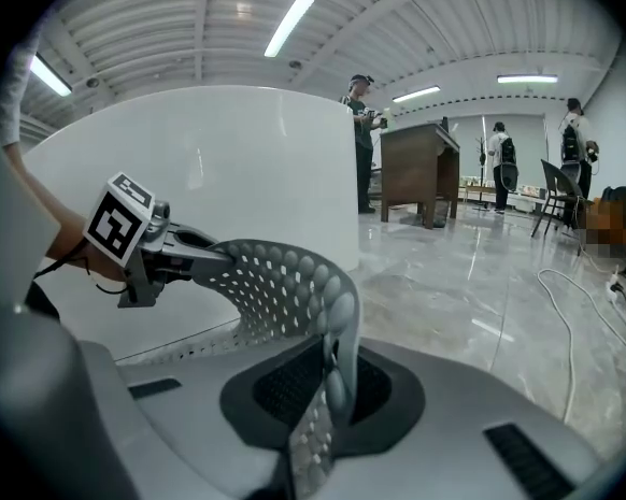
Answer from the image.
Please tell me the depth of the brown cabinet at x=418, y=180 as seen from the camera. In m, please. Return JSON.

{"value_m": 0.972}

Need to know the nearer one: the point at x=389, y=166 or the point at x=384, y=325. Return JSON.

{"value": "point at x=384, y=325"}

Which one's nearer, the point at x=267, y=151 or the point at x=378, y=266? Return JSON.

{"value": "point at x=267, y=151"}

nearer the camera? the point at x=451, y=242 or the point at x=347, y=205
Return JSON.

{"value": "point at x=347, y=205"}

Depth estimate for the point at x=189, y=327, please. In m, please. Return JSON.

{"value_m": 0.338}

